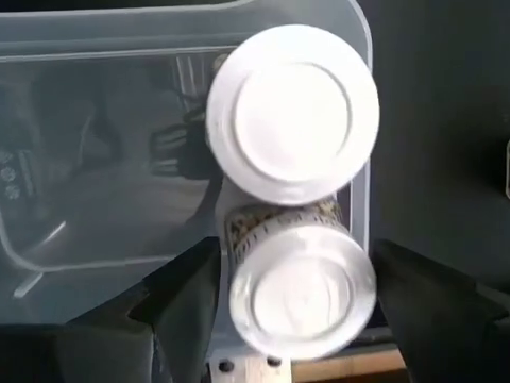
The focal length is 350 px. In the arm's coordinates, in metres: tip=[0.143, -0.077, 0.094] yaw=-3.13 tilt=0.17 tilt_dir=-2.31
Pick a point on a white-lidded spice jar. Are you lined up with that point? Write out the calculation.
White-lidded spice jar: at (293, 293)
Spot straight below the gripper: (300, 251)
Gap right in the image: about -0.004 m
Gap up in the image: about -0.006 m
Image right, in the arm's axes = (cos(yaw), sin(yaw)) = (cos(-3.13), sin(-3.13)) = (-1.000, -0.012)
Image up, in the arm's axes = (-sin(yaw), cos(yaw)) = (0.012, -1.000)
Move = gap right * image right + gap up * image up = -0.004 * (-1.000, -0.012) + (-0.006) * (0.012, -1.000) = (0.004, 0.006) m
Target = tip + move = (0.143, -0.077) + (0.004, 0.006) = (0.147, -0.071) m
Distance to move = sqrt(0.004^2 + 0.006^2) = 0.007 m
Lined up (within 0.02 m)? 0.007 < 0.02, so yes
